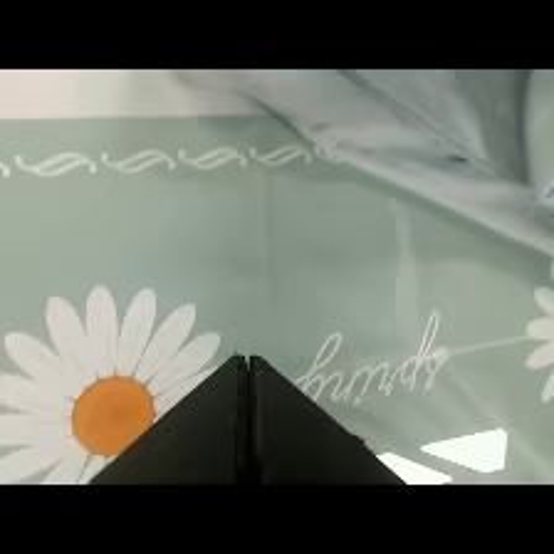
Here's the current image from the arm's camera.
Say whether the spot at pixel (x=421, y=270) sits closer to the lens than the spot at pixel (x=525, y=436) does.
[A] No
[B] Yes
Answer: B
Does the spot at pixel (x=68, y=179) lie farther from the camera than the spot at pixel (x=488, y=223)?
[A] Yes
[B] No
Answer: B
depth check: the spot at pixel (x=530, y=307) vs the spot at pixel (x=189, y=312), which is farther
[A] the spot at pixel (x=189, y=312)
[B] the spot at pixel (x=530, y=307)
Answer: B
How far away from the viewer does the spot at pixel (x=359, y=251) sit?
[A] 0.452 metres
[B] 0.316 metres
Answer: B
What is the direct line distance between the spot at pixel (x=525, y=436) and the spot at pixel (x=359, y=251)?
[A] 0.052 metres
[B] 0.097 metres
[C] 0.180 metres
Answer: C
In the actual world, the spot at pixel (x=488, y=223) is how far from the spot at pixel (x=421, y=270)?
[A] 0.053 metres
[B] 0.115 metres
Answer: A
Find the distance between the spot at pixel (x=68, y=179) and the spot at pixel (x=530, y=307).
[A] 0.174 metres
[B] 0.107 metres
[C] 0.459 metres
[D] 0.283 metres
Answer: D
